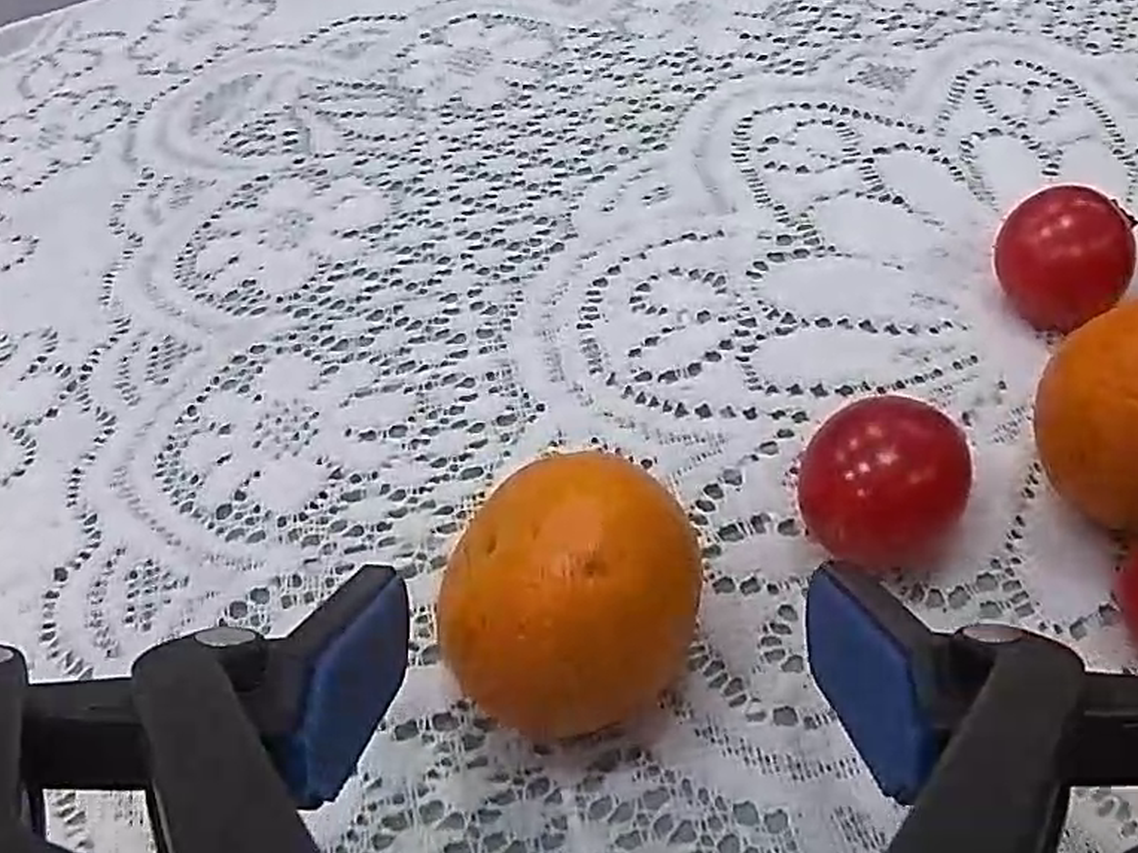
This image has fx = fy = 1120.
Need depth of the lone orange from the camera. (Unit: mm)
Roughly 156 millimeters from the viewpoint.
How wide is the lone orange where the fingers would close on it (mm)?
roughly 39 millimeters
